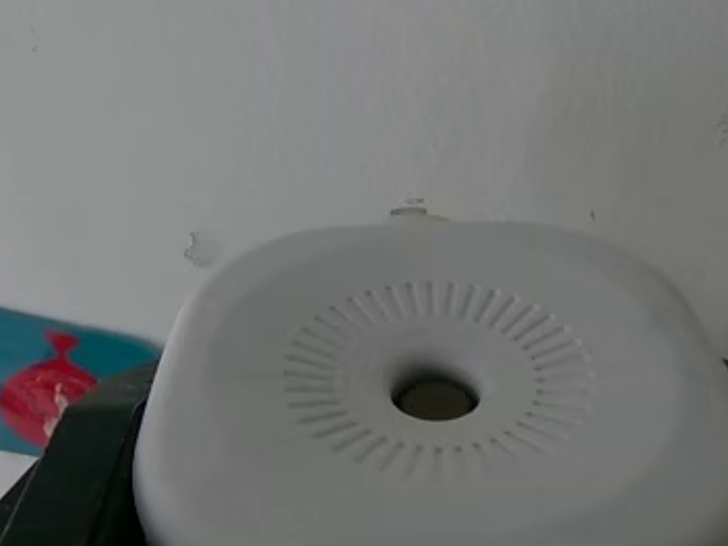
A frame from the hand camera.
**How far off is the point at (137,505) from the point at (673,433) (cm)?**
4

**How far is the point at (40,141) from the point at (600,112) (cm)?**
11

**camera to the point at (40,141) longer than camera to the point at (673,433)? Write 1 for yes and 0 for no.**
1

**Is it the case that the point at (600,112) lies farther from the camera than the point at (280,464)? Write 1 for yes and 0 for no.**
1

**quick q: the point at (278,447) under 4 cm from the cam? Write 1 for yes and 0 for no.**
0

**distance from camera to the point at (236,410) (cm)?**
7

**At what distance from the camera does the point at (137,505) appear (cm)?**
7

